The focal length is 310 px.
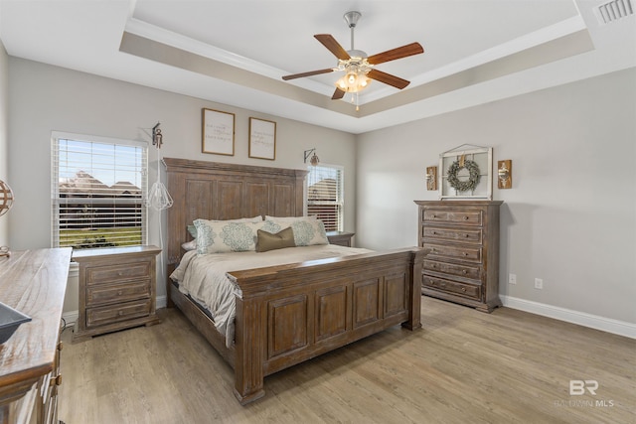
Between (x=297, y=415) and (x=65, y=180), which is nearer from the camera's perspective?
(x=297, y=415)

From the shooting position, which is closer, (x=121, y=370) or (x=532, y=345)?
(x=121, y=370)

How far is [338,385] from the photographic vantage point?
2.23 m

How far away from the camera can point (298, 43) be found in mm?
3223

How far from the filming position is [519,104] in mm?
3832

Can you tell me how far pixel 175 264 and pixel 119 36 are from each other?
2.42 metres

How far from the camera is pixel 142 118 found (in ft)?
11.9

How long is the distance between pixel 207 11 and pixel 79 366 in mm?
3125

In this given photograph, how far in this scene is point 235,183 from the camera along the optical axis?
4238 millimetres

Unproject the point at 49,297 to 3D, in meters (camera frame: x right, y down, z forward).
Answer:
(-1.02, 0.33, 1.17)

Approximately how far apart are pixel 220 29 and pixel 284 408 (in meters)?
3.28

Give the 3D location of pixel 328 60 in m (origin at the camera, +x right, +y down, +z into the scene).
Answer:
(0.12, -1.78, 3.60)

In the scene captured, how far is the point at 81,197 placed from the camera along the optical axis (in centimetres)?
330

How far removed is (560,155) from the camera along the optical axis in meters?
3.54

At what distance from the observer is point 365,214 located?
5824 mm

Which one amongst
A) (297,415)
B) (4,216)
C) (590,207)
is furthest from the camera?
(590,207)

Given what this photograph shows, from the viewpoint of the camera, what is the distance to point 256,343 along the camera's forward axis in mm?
2078

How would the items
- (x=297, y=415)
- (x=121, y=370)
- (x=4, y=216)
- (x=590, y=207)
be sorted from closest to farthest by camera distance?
(x=297, y=415)
(x=121, y=370)
(x=4, y=216)
(x=590, y=207)

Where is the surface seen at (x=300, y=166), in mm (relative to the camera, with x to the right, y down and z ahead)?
(-287, -756, 5074)

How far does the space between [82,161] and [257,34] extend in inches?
90.4

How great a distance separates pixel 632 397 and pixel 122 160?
197 inches

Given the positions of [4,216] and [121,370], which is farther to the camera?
[4,216]

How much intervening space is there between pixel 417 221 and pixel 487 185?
43.6 inches
